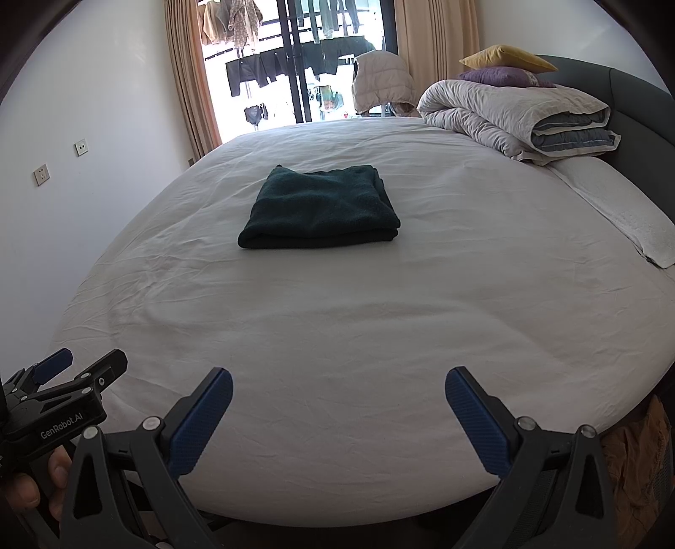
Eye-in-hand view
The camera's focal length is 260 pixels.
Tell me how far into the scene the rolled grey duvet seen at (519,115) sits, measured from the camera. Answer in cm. 61.1 cm
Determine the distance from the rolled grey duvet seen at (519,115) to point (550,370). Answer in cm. 96.3 cm
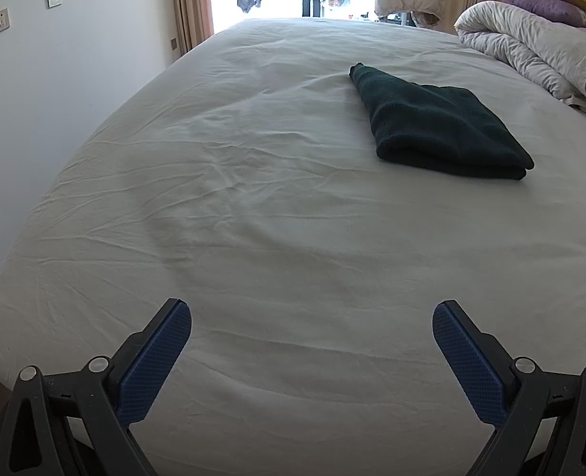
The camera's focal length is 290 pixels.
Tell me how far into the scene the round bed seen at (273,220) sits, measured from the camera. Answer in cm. 26.7 cm
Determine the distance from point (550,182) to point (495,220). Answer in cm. 19.0 cm
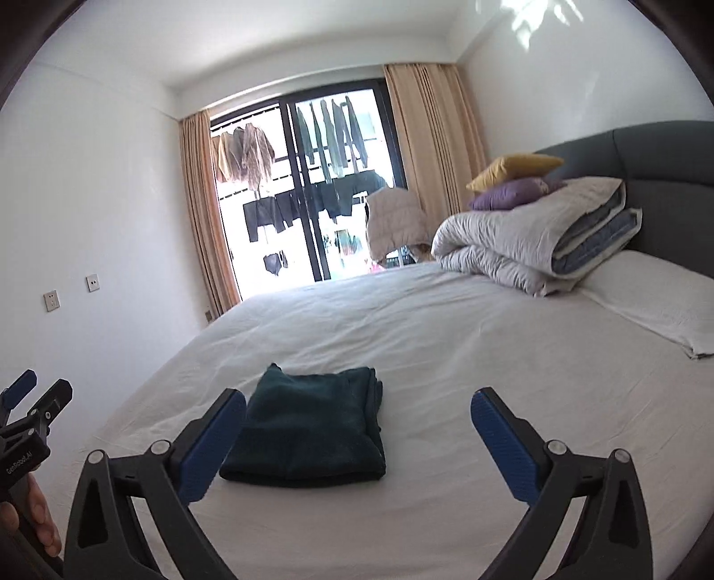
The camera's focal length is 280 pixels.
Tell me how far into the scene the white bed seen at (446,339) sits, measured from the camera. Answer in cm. 65.6 cm
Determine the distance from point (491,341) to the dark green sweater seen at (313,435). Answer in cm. 46.5 cm
